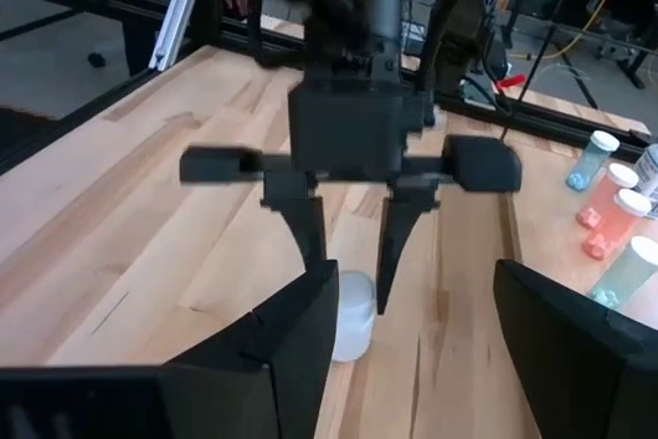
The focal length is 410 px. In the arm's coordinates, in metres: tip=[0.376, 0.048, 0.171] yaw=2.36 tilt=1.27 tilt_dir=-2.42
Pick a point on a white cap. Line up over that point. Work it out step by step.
White cap: pixel (630, 200)
Going straight down, the gripper lands: below the picture
Gap right in the picture ≈ 0.199 m
Gap up in the picture ≈ 0.185 m
Picture right, in the arm's axes = (cos(yaw), sin(yaw)) = (cos(2.36), sin(2.36)) = (-0.710, 0.704)
Picture up, in the arm's axes = (-sin(yaw), cos(yaw)) = (-0.704, -0.710)
Move = gap right × picture right + gap up × picture up = 0.199 × (-0.710, 0.704) + 0.185 × (-0.704, -0.710) = (-0.272, 0.009) m
New position = tip + move = (0.376, 0.048) + (-0.272, 0.009) = (0.104, 0.057) m
Distance to move = √((-0.272)² + 0.009²) = 0.272 m
Already lined up (within 0.02 m)? 0.272 ≥ 0.02, so no
